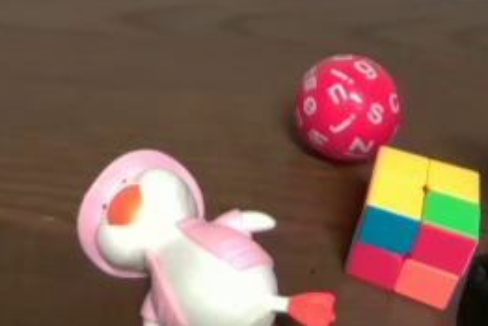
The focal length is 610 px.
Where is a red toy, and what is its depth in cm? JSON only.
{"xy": [347, 103], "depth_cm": 34.5}
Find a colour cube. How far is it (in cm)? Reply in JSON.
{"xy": [412, 248], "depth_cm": 27.8}
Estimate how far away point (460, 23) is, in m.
0.55
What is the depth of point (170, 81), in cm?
44.9
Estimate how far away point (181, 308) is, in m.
0.24
